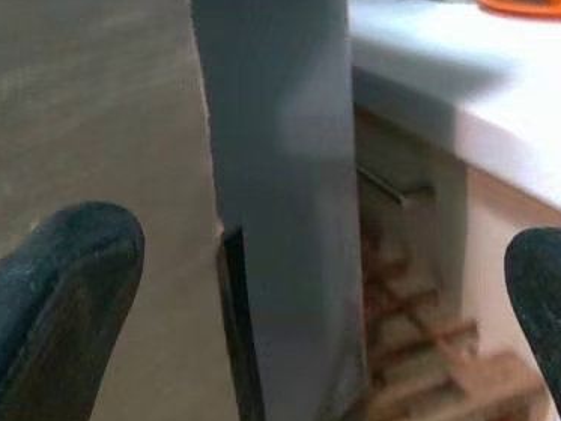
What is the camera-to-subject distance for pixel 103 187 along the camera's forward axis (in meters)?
0.198

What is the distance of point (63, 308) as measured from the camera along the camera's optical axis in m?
0.072

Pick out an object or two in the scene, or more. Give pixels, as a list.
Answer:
- dark grey side panel (269,127)

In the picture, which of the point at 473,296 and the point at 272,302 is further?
the point at 473,296

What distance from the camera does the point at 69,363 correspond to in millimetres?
74

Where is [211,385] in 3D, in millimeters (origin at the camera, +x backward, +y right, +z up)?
(-267, -30, -75)

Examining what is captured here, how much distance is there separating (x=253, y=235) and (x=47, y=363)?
7.75 inches

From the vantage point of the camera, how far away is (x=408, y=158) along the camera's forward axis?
0.472m

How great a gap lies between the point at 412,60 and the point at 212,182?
0.317 meters

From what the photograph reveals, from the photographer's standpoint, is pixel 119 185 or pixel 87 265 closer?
pixel 87 265

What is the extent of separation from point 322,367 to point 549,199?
0.153 m

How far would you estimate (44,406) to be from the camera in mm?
68

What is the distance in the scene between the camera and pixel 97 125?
0.625 ft

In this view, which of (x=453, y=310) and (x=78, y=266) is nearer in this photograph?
(x=78, y=266)

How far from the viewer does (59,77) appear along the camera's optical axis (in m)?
0.177

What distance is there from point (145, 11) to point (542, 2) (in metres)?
0.546

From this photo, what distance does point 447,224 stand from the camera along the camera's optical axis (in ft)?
1.466

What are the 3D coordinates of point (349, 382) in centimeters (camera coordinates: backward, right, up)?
(-36.4, 4.0, -10.1)
